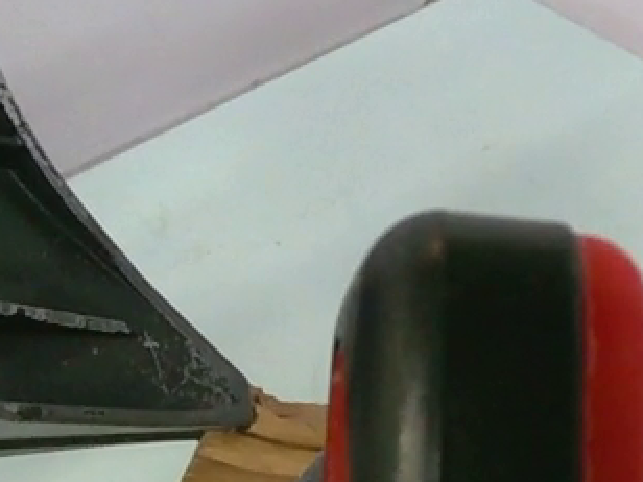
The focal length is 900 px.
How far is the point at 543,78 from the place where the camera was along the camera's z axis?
2.267ft

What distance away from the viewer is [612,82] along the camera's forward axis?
684 millimetres

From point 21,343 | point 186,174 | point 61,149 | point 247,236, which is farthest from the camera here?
point 61,149

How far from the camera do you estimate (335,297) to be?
1.769 ft

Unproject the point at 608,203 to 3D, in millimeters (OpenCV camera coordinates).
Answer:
(191, -25, 584)

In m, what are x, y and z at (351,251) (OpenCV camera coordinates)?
(0.020, 0.007, 0.566)

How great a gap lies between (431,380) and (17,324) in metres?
0.15

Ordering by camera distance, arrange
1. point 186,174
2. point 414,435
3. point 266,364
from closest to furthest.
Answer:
1. point 414,435
2. point 266,364
3. point 186,174

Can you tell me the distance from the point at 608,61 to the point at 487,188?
0.19 meters

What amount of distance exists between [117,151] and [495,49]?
30.5 centimetres

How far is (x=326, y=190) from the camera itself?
2.000 ft

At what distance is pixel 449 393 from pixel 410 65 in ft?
2.19

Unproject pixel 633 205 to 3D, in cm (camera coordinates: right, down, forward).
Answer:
(20.8, -2.4, 58.3)

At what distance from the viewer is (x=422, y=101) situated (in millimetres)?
678

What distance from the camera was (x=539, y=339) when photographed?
65 millimetres

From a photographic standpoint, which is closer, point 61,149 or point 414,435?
point 414,435

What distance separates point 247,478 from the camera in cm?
21.7

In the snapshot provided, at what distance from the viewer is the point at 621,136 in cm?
63.5

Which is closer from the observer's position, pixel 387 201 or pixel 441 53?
pixel 387 201

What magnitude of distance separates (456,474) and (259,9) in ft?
2.34

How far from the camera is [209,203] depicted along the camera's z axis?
60.7 centimetres

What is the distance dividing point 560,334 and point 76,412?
0.15 m

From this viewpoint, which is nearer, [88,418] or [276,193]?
[88,418]
